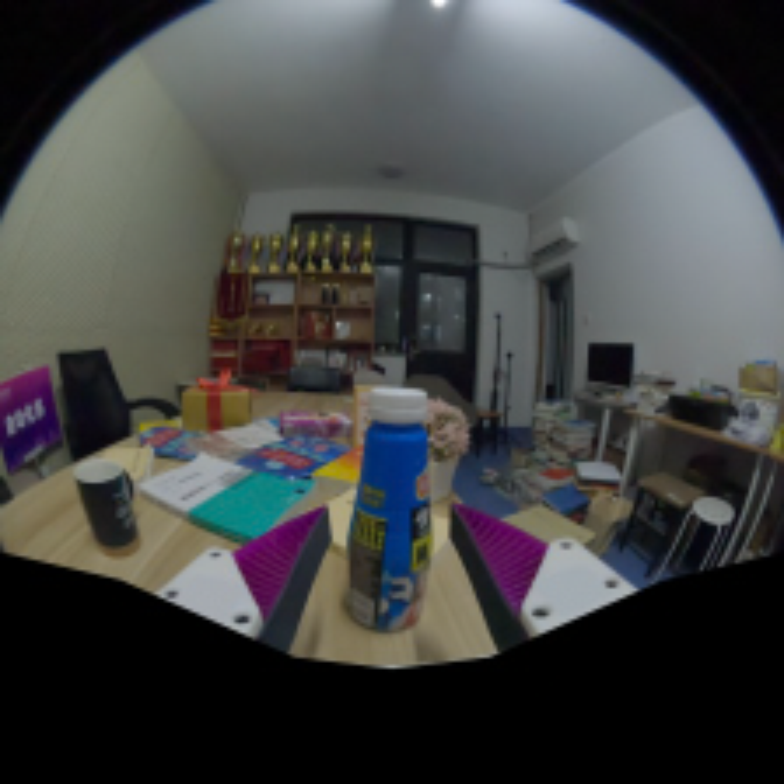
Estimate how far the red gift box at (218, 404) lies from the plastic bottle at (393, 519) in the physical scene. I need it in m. 0.703 m
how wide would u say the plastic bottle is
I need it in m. 0.049 m
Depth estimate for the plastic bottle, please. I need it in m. 0.186 m
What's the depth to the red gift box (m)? 0.714 m
